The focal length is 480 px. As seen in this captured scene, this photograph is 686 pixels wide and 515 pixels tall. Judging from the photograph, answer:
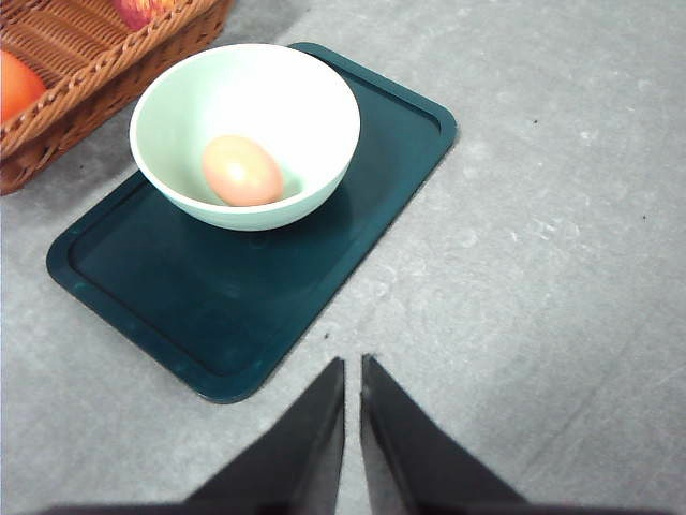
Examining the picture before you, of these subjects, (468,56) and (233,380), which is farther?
(468,56)

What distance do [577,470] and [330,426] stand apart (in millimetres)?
227

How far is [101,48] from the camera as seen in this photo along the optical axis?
393 millimetres

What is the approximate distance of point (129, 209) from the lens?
1.071ft

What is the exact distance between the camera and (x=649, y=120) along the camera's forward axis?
387mm

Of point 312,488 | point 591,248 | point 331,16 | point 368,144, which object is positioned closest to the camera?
point 312,488

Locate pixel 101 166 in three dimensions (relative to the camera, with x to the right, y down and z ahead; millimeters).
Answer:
(-178, -63, 346)

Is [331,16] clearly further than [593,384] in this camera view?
Yes

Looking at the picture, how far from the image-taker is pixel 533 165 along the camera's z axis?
1.181ft

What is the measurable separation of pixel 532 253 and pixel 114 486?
0.279 meters

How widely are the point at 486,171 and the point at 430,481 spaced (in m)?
0.312

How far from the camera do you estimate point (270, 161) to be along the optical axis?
300 millimetres

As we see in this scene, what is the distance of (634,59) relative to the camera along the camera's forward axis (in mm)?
422

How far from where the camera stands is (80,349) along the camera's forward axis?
282mm

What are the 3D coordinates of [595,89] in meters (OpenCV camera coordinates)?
(0.200, -0.137, 0.402)

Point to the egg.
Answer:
[242,172]

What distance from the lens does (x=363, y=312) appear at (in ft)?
0.981

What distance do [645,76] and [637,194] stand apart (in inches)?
5.16
